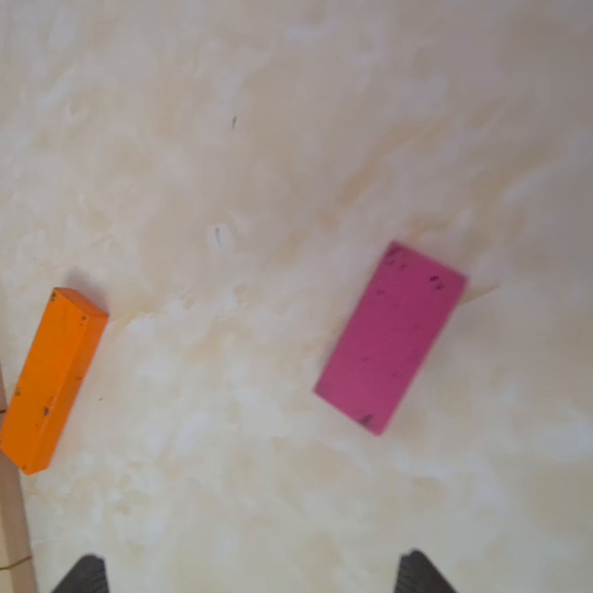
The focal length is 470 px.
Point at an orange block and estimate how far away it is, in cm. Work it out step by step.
Location: (70, 327)
Endpoints: (16, 463), (84, 296)
Apparent span = √((84 - 16)² + (463 - 296)²) = 180 px
True span ≈ 9.2 cm
Distance from the camera = focal length · true span / apparent span = 470 · 9.2 / 180 = 24.0 cm
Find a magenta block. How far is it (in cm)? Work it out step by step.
Location: (406, 304)
Endpoints: (348, 416), (430, 259)
Apparent span = √((430 - 348)² + (416 - 259)²) = 177 px
True span ≈ 5.9 cm
Distance from the camera = focal length · true span / apparent span = 470 · 5.9 / 177 = 15.7 cm
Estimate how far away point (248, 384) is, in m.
0.203
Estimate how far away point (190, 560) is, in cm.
21.4
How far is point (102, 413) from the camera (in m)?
0.239
